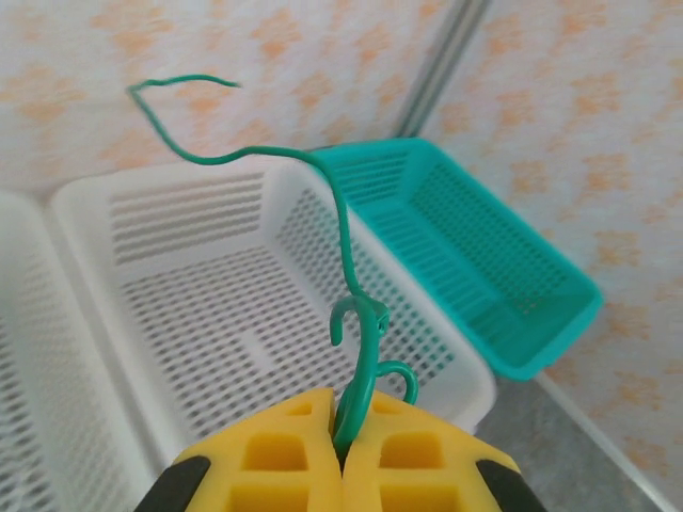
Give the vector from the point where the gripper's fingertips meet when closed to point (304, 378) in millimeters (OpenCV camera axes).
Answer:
(-33, 86, 323)

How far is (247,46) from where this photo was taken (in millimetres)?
417

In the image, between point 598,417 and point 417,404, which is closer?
point 417,404

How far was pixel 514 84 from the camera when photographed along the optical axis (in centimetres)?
55.3

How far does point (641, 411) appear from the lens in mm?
537

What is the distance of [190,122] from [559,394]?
0.55 m

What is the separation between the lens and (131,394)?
0.26m

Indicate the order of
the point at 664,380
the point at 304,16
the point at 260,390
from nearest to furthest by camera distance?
1. the point at 260,390
2. the point at 304,16
3. the point at 664,380

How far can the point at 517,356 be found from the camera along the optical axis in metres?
0.45

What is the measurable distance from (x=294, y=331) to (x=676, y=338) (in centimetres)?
44.9

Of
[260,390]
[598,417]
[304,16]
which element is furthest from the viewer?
[598,417]

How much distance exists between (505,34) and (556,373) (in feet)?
1.57

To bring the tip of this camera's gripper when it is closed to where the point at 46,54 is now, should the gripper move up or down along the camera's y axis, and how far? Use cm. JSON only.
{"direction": "up", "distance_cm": 18.9}

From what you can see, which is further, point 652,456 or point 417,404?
point 652,456

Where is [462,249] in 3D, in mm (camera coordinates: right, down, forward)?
(194, -12, 645)

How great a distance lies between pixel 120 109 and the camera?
38.2 cm

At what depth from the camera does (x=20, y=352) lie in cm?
34.0

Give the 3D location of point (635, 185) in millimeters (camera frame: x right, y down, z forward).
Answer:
(348, -84, 484)

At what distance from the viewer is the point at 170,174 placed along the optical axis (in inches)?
16.09

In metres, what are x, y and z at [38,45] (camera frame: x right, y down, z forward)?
(-0.222, -0.158, 0.310)

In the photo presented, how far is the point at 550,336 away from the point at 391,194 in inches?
13.03

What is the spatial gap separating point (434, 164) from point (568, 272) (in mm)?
248

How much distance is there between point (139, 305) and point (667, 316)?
0.59 metres

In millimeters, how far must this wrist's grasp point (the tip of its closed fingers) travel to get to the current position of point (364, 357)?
24

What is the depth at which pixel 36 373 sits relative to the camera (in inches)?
12.96

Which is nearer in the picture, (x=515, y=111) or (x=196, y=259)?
(x=196, y=259)

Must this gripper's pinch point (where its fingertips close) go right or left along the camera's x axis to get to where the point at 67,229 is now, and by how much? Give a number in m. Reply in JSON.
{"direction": "left", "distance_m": 0.210}
